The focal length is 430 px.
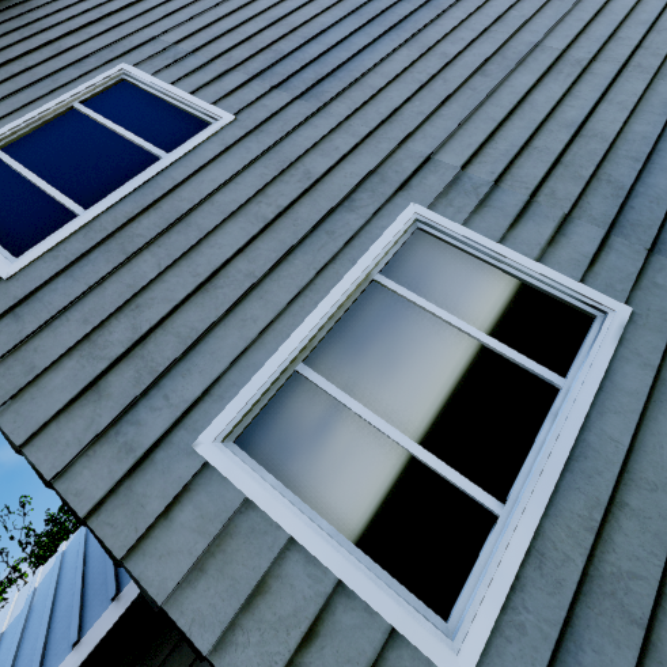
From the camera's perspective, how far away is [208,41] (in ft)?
12.7

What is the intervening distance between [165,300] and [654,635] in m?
2.61

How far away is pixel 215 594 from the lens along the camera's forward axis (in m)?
1.78

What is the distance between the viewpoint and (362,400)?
2.24 metres

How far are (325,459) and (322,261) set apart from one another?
1.14m

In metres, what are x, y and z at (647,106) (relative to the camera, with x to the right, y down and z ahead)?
(2.48, -1.81, 3.43)

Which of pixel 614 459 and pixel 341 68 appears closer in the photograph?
pixel 614 459

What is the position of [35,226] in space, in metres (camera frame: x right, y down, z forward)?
(-2.00, -0.72, 2.78)

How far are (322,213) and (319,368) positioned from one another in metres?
1.07

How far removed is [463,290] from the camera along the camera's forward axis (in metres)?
2.59

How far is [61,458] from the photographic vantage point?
2.01 metres

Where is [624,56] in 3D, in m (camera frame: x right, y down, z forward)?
(2.57, -2.46, 3.79)

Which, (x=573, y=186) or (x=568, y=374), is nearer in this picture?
(x=568, y=374)

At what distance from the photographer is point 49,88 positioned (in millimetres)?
3465

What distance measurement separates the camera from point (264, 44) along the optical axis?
385 cm

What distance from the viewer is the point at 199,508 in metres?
1.93

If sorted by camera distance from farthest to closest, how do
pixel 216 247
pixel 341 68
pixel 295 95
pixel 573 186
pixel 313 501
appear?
pixel 341 68
pixel 295 95
pixel 573 186
pixel 216 247
pixel 313 501

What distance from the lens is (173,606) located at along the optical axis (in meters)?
1.76

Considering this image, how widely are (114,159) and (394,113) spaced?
7.21ft

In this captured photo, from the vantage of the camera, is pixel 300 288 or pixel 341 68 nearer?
pixel 300 288

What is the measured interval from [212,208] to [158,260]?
0.52m

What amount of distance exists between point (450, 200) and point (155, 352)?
6.82 feet

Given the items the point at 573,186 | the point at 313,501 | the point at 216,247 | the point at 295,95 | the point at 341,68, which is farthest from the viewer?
the point at 341,68
